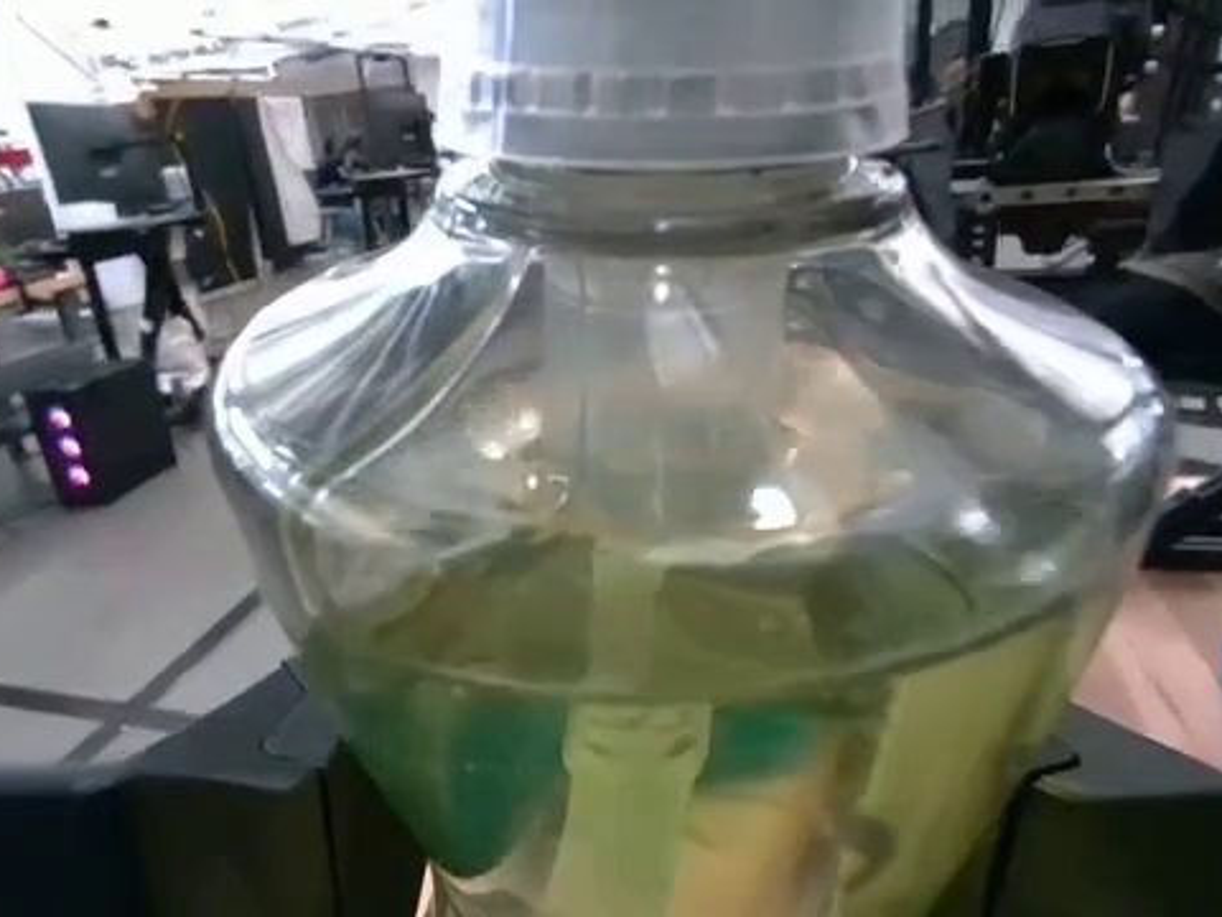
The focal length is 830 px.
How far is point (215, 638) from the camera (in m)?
2.503
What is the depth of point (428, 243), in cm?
6.4
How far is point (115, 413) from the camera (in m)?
3.588
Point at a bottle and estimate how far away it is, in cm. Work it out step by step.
Position in the image: (691, 472)
Opposite edges: (215, 458), (1169, 458)
Size in the image = 1169 - 215 = 954 px
Physical size ≈ 6.7 cm
Depth = focal length · physical size / size in the image = 830 · 6.7 / 954 = 5.8 cm
